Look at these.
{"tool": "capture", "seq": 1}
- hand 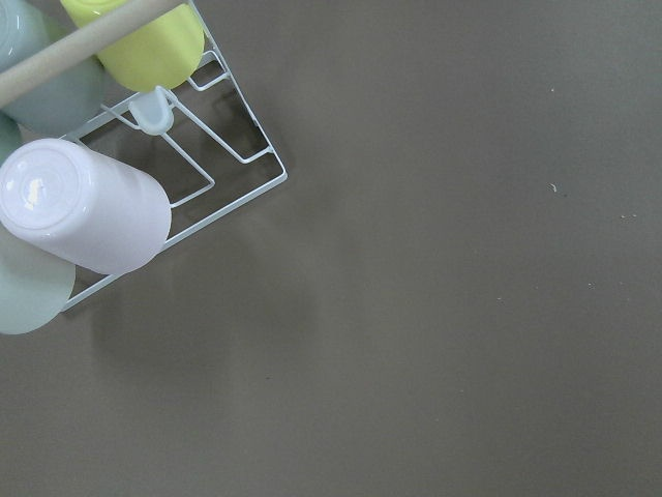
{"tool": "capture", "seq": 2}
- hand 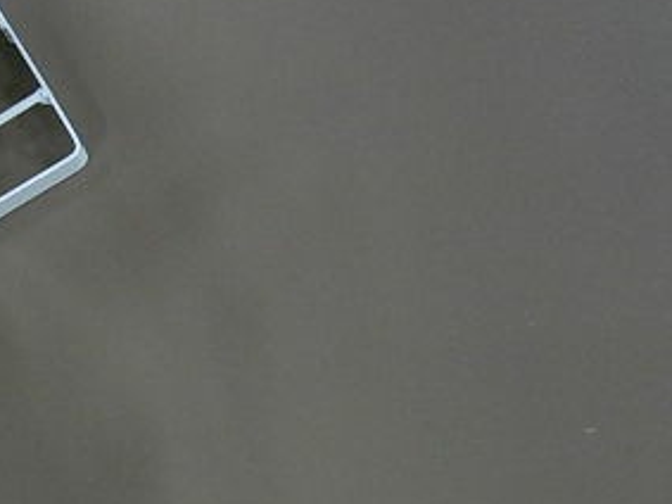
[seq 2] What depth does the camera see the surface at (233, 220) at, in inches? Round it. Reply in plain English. It's about 16 in away.
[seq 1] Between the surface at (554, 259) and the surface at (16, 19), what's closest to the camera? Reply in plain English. Closer: the surface at (16, 19)
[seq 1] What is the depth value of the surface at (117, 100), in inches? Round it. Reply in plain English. Estimated at 17 in.
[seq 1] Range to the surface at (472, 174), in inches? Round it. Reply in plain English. 16 in from the camera.
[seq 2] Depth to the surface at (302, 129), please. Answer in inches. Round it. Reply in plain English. The camera is 16 in from the surface at (302, 129).
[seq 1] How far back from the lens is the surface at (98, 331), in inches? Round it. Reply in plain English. Maybe 16 in.
